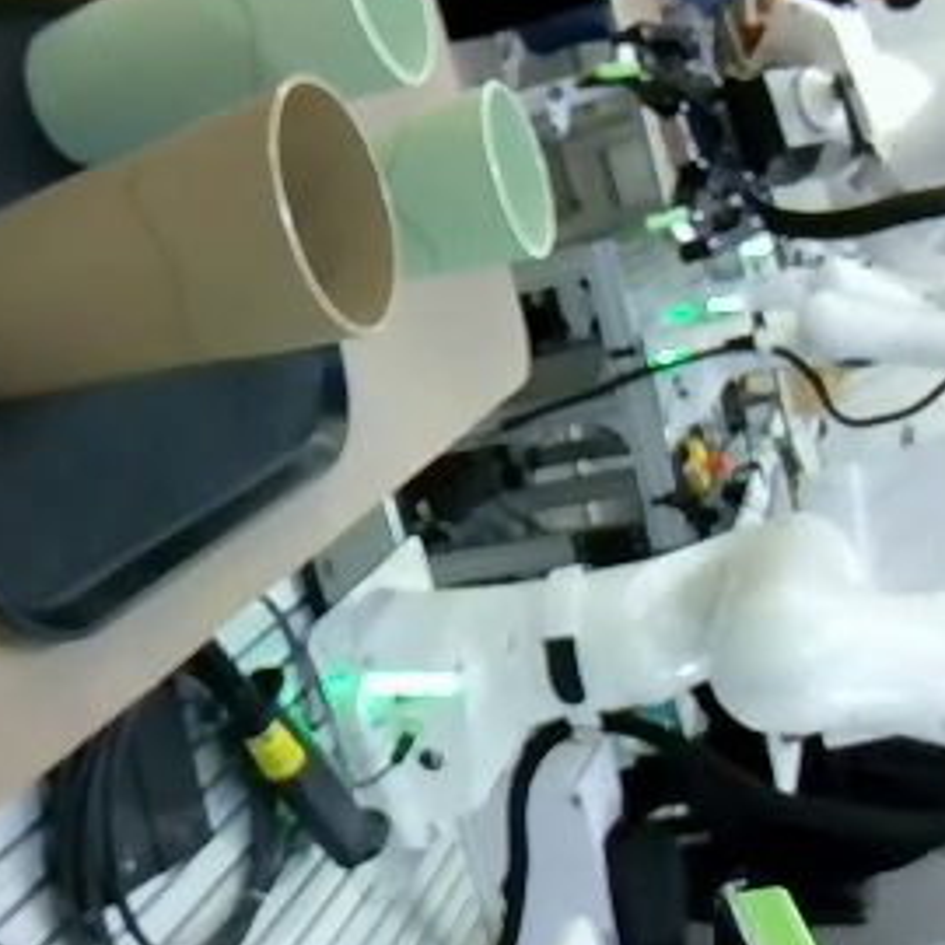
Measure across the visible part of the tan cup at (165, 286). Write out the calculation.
Physical size ≈ 7.1 cm
Edge pixels: (112, 161), (197, 361)
Size in the image = sqrt((197 - 112)^2 + (361 - 161)^2) = 217 px
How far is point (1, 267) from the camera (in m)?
0.421
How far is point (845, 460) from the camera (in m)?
2.567
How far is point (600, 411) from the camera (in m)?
2.440
